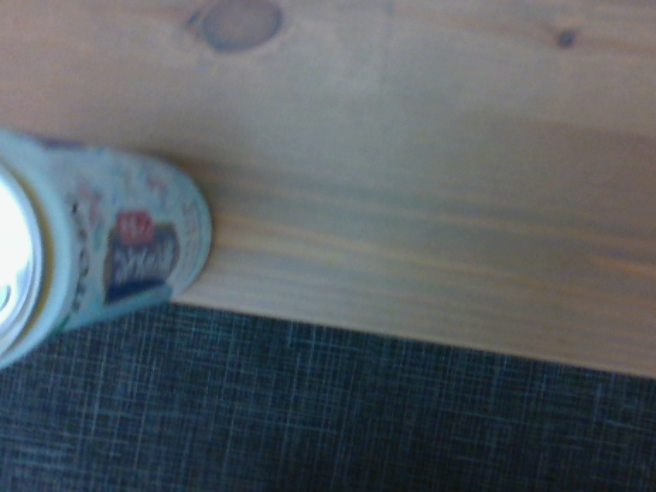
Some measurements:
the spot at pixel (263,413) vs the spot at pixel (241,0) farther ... The spot at pixel (263,413).
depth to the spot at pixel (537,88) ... 11.8 inches.
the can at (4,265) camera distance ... 6.9 inches.
